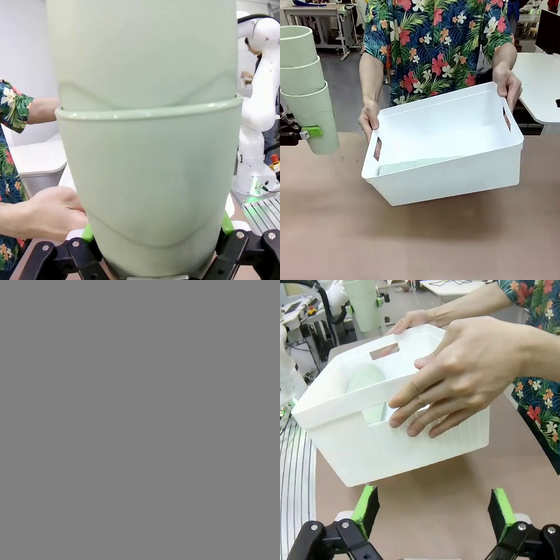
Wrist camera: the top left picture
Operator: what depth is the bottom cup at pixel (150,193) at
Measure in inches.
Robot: Approximately 2.6 inches
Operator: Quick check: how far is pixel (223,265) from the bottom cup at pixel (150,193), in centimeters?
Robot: Approximately 4.8 centimeters
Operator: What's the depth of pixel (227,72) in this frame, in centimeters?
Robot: Approximately 6.1 centimeters
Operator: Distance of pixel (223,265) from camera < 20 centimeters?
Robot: Yes
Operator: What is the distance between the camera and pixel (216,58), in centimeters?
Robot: Approximately 5.8 centimeters
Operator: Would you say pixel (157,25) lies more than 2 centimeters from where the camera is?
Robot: Yes
